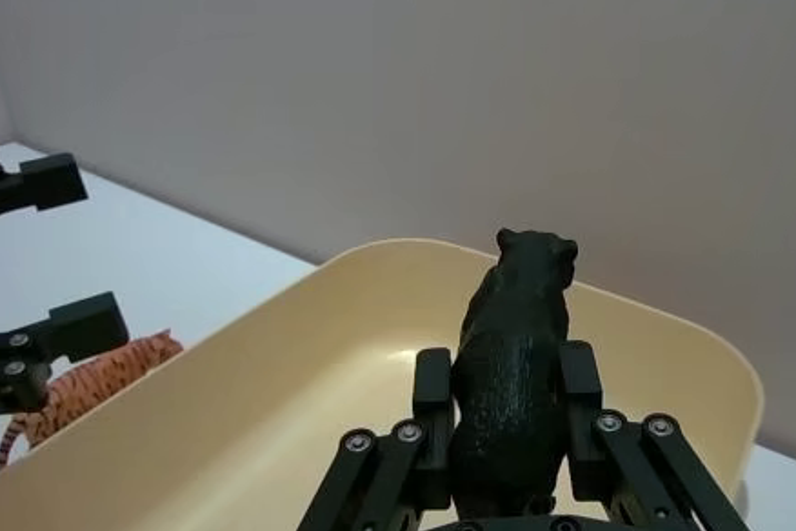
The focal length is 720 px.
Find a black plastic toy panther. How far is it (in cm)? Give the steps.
Pixel: (515, 319)
Opposite edges: (453, 371), (560, 378)
Apparent size = sqrt((560 - 453)^2 + (378 - 371)^2) = 107 px
True size ≈ 2.4 cm
Depth = focal length * true size / apparent size = 720 * 2.4 / 107 = 16.1 cm
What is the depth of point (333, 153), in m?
0.492
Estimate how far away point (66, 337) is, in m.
0.214
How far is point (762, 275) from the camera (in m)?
0.359
